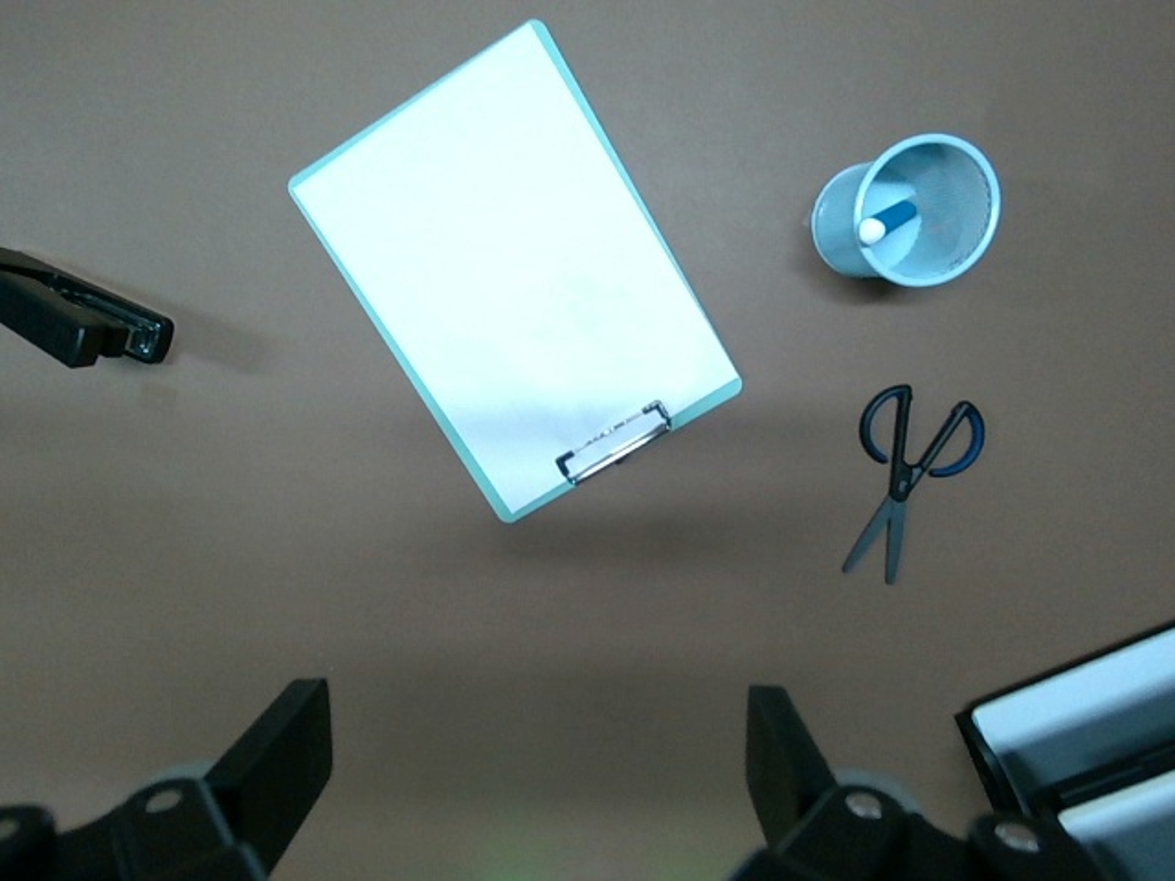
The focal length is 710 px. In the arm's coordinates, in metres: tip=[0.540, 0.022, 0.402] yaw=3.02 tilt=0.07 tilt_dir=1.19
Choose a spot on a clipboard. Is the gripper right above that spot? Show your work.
Clipboard: pixel (491, 234)
Going straight down, the gripper lands at: (582, 425)
Gap right in the picture: about -0.066 m
Gap up in the picture: about 0.146 m
Picture right, in the arm's axes = (cos(yaw), sin(yaw)) = (cos(3.02), sin(3.02)) = (-0.993, 0.121)
Picture up, in the arm's axes = (-sin(yaw), cos(yaw)) = (-0.121, -0.993)
Move = gap right * picture right + gap up * picture up = -0.066 * (-0.993, 0.121) + 0.146 * (-0.121, -0.993) = (0.048, -0.153) m
Target = tip + move = (0.540, 0.022) + (0.048, -0.153) = (0.588, -0.131) m
Distance to move = sqrt(0.048^2 + (-0.153)^2) = 0.160 m
Lined up (within 0.02 m)? 0.160 >= 0.02, so no
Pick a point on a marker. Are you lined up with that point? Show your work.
Marker: pixel (874, 228)
Going straight down, the gripper lands at: (582, 425)
Gap right in the picture: about 0.177 m
Gap up in the picture: about 0.134 m
Picture right, in the arm's axes = (cos(yaw), sin(yaw)) = (cos(3.02), sin(3.02)) = (-0.993, 0.121)
Picture up, in the arm's axes = (-sin(yaw), cos(yaw)) = (-0.121, -0.993)
Move = gap right * picture right + gap up * picture up = 0.177 * (-0.993, 0.121) + 0.134 * (-0.121, -0.993) = (-0.192, -0.112) m
Target = tip + move = (0.540, 0.022) + (-0.192, -0.112) = (0.348, -0.090) m
Distance to move = sqrt((-0.192)^2 + (-0.112)^2) = 0.222 m
Lined up (within 0.02 m)? 0.222 >= 0.02, so no
